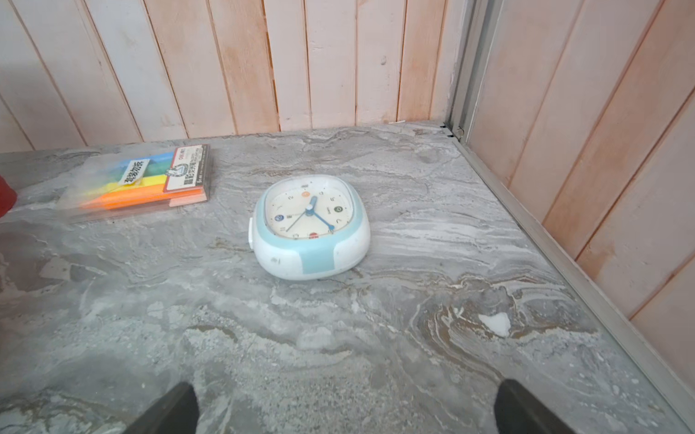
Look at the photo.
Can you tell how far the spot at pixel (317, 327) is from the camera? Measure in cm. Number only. 21.8
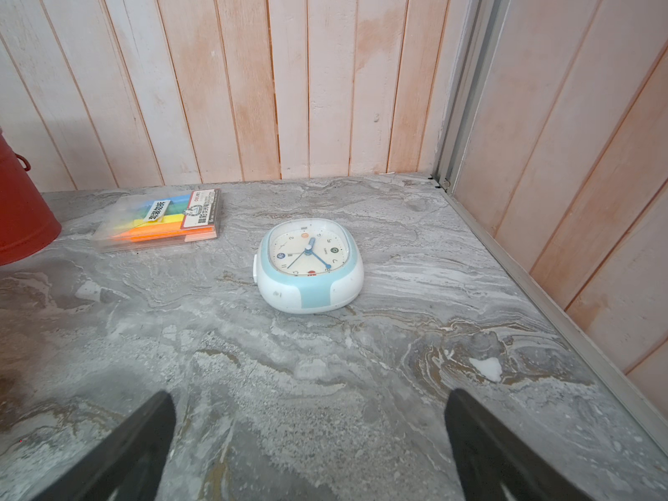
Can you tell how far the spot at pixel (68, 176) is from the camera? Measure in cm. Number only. 42.0
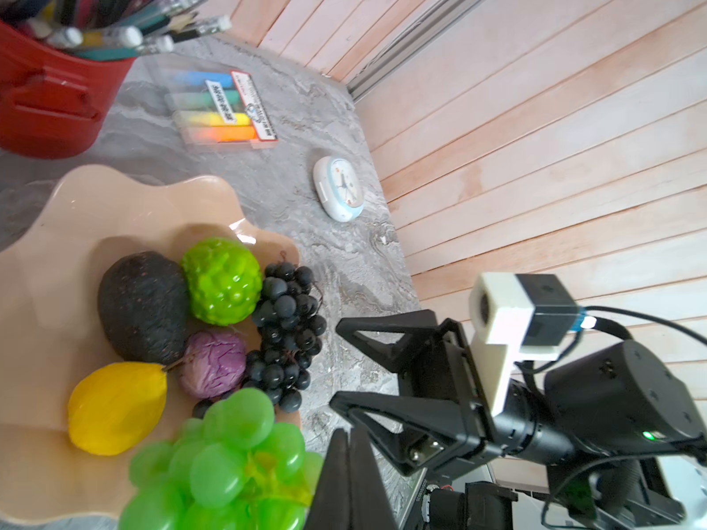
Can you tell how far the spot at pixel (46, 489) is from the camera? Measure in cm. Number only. 15.2
